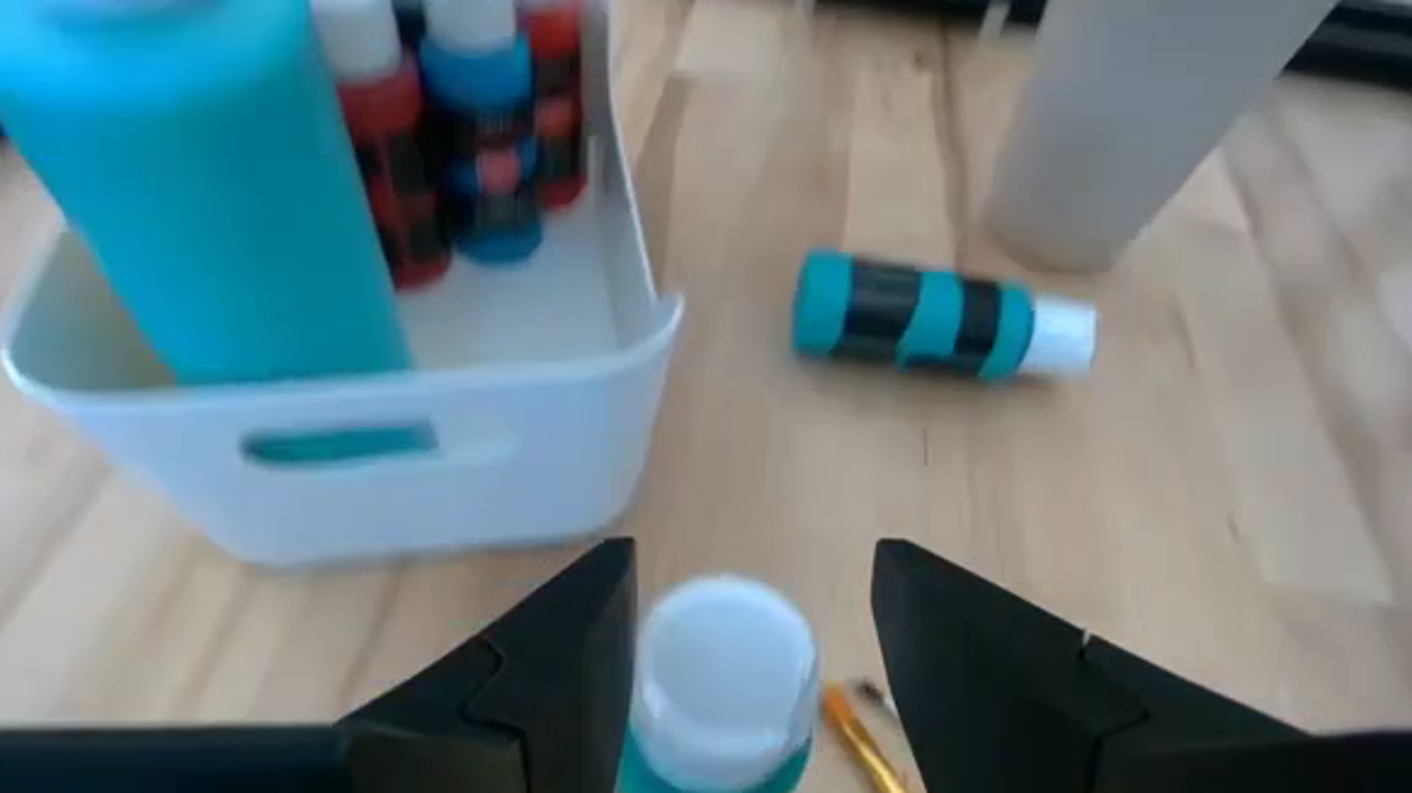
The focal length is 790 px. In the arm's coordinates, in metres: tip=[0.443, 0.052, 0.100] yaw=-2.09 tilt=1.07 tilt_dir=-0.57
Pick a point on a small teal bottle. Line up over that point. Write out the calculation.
Small teal bottle: at (714, 711)
Going straight down, the gripper lands at: (753, 606)
Offset right in the image ≈ -0.006 m
Offset up in the image ≈ -0.014 m
Image right, in the arm's axes = (cos(yaw), sin(yaw)) = (cos(-2.09), sin(-2.09)) = (-0.496, -0.868)
Image up, in the arm's axes = (-sin(yaw), cos(yaw)) = (0.868, -0.496)
Move = offset right × image right + offset up × image up = -0.006 × (-0.496, -0.868) + (-0.014) × (0.868, -0.496) = (-0.009, 0.012) m
Target = tip + move = (0.443, 0.052) + (-0.009, 0.012) = (0.434, 0.064) m
Length of the move = √((-0.009)² + 0.012²) = 0.015 m
Lined up already (within 0.02 m)? 0.015 < 0.02, so yes
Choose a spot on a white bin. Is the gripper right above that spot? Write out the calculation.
White bin: at (391, 415)
Going straight down, the gripper lands at: (753, 606)
Offset right in the image ≈ -0.069 m
Offset up in the image ≈ 0.052 m
Image right, in the arm's axes = (cos(yaw), sin(yaw)) = (cos(-2.09), sin(-2.09)) = (-0.496, -0.868)
Image up, in the arm's axes = (-sin(yaw), cos(yaw)) = (0.868, -0.496)
Move = offset right × image right + offset up × image up = -0.069 × (-0.496, -0.868) + 0.052 × (0.868, -0.496) = (0.079, 0.034) m
Target = tip + move = (0.443, 0.052) + (0.079, 0.034) = (0.522, 0.086) m
Length of the move = √(0.079² + 0.034²) = 0.086 m
Lined up (within 0.02 m)? 0.086 ≥ 0.02, so no
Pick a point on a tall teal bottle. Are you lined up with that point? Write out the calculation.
Tall teal bottle: at (195, 197)
Going straight down, the gripper lands at: (753, 606)
Offset right in the image ≈ -0.094 m
Offset up in the image ≈ 0.058 m
Image right, in the arm's axes = (cos(yaw), sin(yaw)) = (cos(-2.09), sin(-2.09)) = (-0.496, -0.868)
Image up, in the arm's axes = (-sin(yaw), cos(yaw)) = (0.868, -0.496)
Move = offset right × image right + offset up × image up = -0.094 × (-0.496, -0.868) + 0.058 × (0.868, -0.496) = (0.097, 0.053) m
Target = tip + move = (0.443, 0.052) + (0.097, 0.053) = (0.540, 0.105) m
Length of the move = √(0.097² + 0.053²) = 0.111 m
Lined up (within 0.02 m)? 0.111 ≥ 0.02, so no
